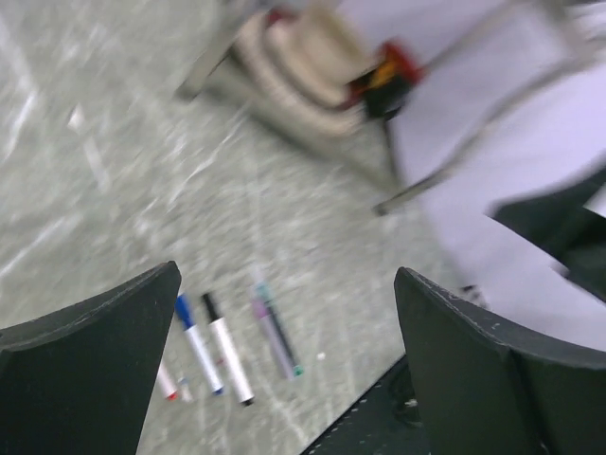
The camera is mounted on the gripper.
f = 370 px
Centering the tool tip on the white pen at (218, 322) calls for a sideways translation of 3.3 in left.
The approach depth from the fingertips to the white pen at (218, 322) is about 3.5 in.
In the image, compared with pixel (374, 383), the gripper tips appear higher.
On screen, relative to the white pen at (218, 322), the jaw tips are higher.
